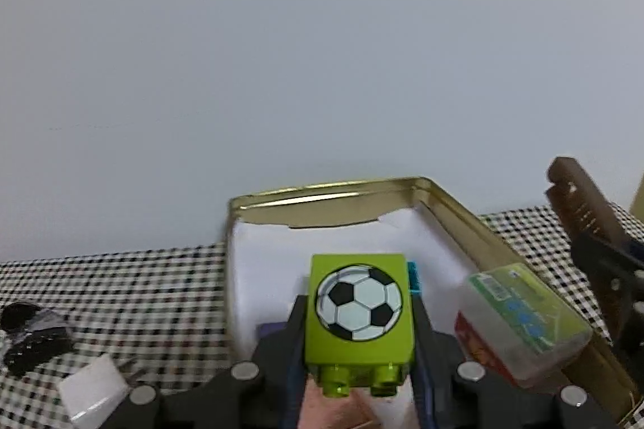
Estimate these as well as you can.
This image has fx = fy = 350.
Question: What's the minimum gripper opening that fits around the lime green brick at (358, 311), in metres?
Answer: 0.033 metres.

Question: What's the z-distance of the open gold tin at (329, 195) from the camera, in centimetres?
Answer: 32.7 centimetres.

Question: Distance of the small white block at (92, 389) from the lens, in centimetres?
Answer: 13.8 centimetres.

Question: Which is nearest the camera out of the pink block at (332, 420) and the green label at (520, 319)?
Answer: The pink block.

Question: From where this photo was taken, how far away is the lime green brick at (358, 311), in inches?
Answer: 4.0 inches.

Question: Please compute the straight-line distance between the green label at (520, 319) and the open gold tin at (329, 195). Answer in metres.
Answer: 0.209 metres.

